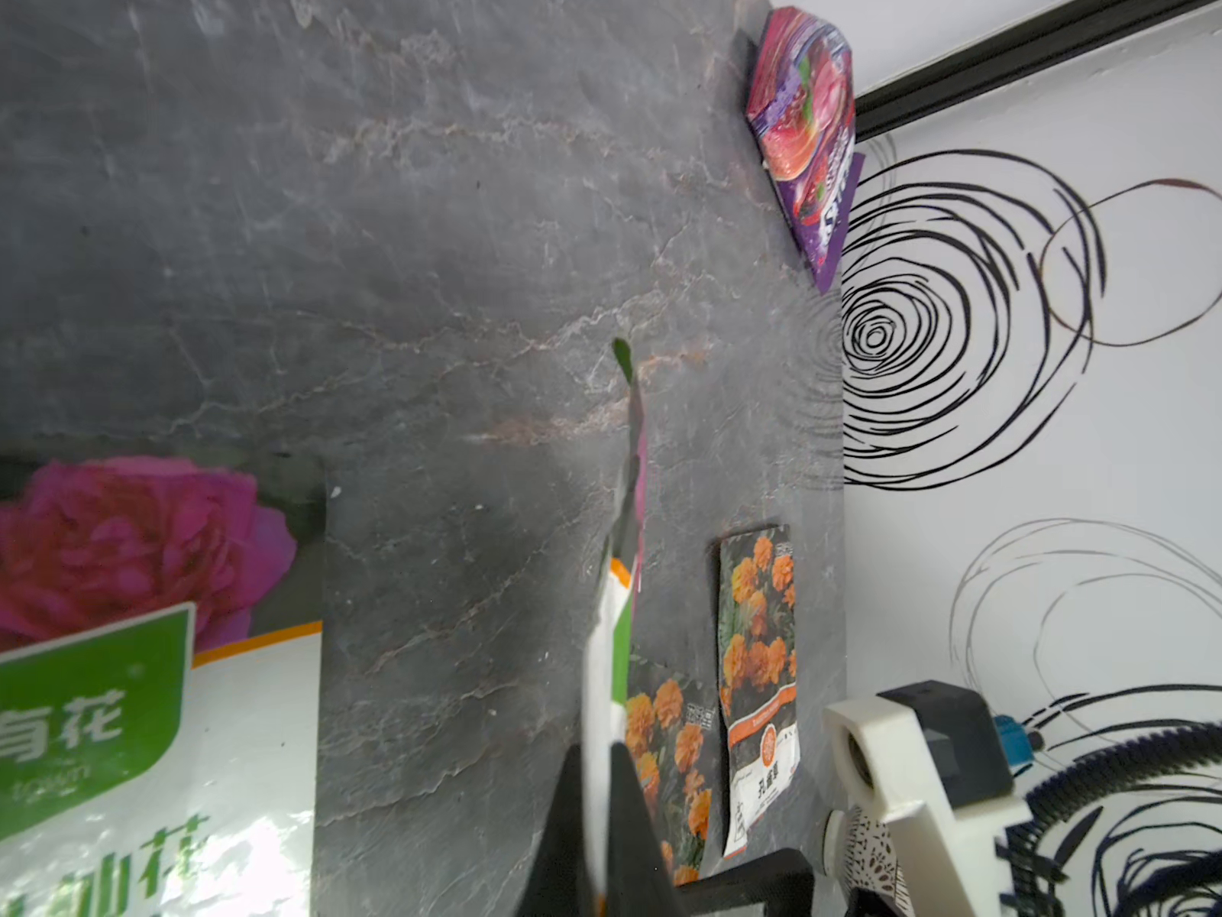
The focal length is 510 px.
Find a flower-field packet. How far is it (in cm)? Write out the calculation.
Location: (759, 590)
Edge pixels: (754, 533), (762, 814)
Span in pixels = √((762 − 754)² + (814 − 533)²) = 281 px
Real span ≈ 17.3 cm
Depth = focal length × real span / span in pixels = 510 × 17.3 / 281 = 31.4 cm
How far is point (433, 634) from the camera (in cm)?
15.8
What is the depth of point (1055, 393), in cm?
44.5
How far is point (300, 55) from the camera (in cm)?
13.3
